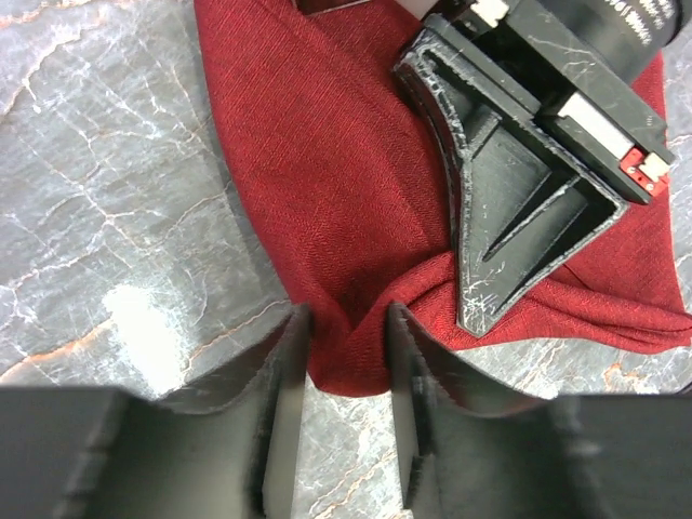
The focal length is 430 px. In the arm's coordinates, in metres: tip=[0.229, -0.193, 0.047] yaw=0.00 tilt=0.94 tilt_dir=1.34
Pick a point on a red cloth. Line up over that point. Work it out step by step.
Red cloth: at (337, 173)
Going straight down, the gripper lands at: (333, 309)
Offset right in the picture ≈ 0.005 m
Offset up in the picture ≈ 0.057 m
Picture right, in the arm's axes = (cos(yaw), sin(yaw)) = (cos(0.00), sin(0.00)) = (1.000, 0.000)
Picture up, in the arm's axes = (-sin(yaw), cos(yaw)) = (0.000, 1.000)
Move = offset right * picture right + offset up * picture up = 0.005 * (1.000, 0.000) + 0.057 * (0.000, 1.000) = (0.005, 0.057) m
Target = tip + move = (0.229, -0.193) + (0.005, 0.057) = (0.234, -0.136) m
Distance to move = sqrt(0.005^2 + 0.057^2) = 0.057 m
Lined up before moving (within 0.02 m)? 0.057 >= 0.02, so no
